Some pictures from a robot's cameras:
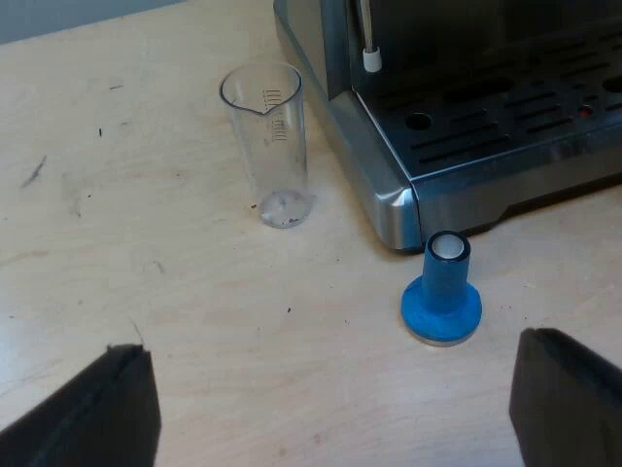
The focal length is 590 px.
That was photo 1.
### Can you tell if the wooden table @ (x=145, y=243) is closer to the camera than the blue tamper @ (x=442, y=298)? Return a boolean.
false

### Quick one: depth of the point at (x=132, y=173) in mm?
503

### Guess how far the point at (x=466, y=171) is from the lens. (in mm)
391

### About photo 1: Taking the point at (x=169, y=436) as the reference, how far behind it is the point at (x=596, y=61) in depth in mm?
105

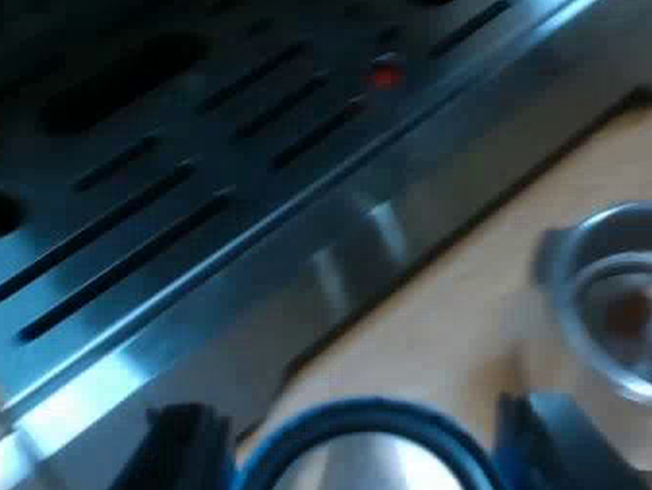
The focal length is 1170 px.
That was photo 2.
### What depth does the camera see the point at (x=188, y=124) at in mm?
328

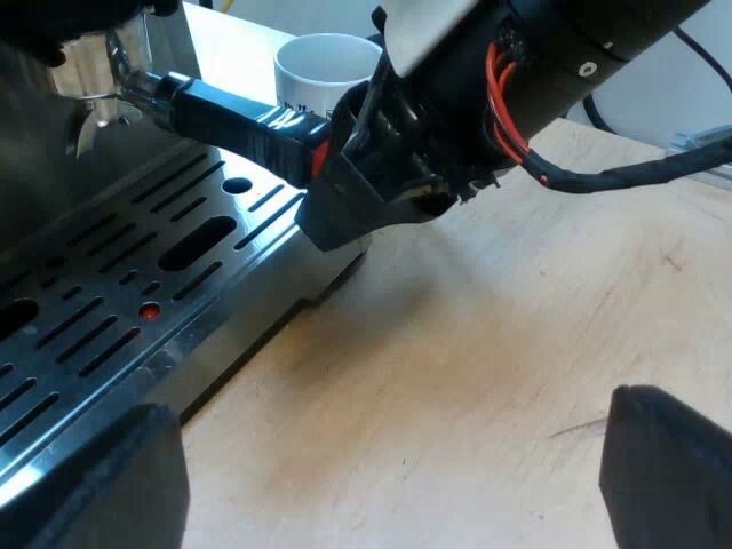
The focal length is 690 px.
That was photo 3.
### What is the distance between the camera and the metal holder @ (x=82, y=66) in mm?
303

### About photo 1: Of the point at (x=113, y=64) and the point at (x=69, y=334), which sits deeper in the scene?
point at (x=113, y=64)

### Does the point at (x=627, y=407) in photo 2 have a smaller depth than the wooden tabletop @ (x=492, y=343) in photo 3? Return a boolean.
true

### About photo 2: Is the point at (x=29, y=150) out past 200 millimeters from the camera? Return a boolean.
true

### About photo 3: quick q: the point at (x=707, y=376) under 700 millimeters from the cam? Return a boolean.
true

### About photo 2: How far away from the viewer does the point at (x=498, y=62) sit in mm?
339

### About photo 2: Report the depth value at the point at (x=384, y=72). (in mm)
341

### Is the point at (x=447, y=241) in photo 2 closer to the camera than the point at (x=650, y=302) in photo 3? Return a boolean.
true

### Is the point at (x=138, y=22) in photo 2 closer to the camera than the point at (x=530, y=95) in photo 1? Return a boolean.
true

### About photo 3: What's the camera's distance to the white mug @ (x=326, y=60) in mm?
529

